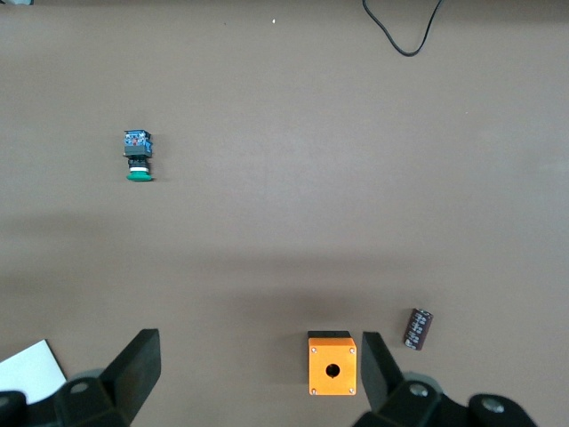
What's the camera's distance to point [332, 30] (metres)?
about 0.564 metres
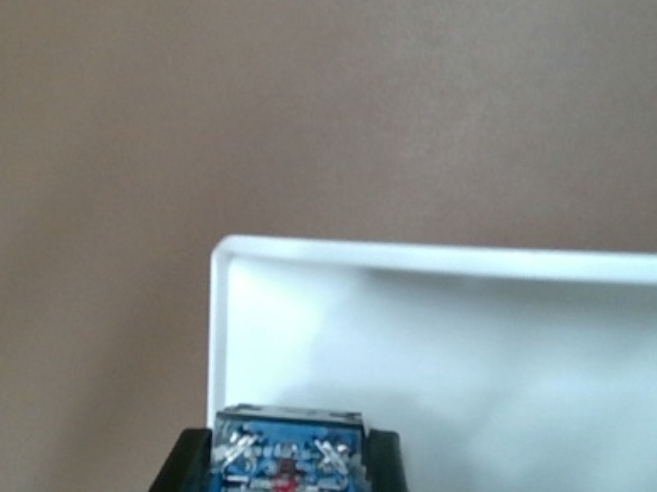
What's the camera's distance to point [398, 26] (metres)?
about 0.326 metres
